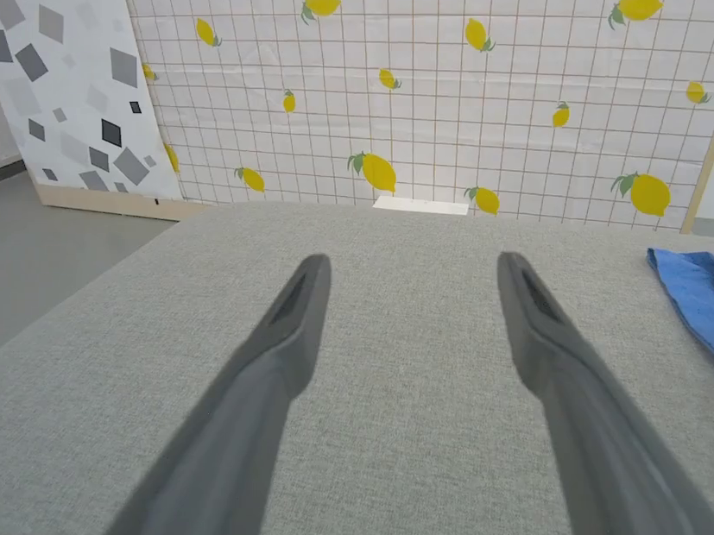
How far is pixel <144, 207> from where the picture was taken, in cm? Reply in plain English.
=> The camera sees pixel <144, 207> at a depth of 128.5cm.
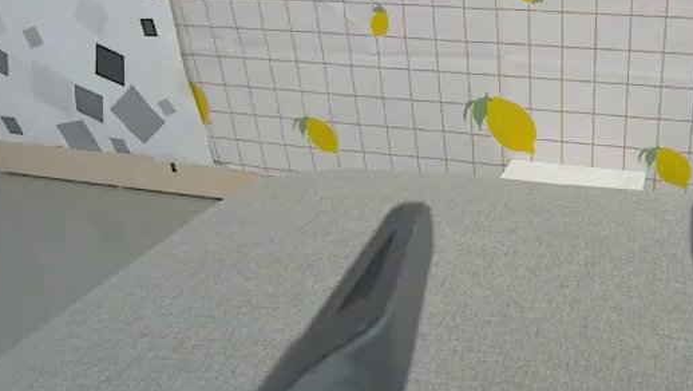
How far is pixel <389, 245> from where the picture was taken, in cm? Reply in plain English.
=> The camera sees pixel <389, 245> at a depth of 10.1cm.
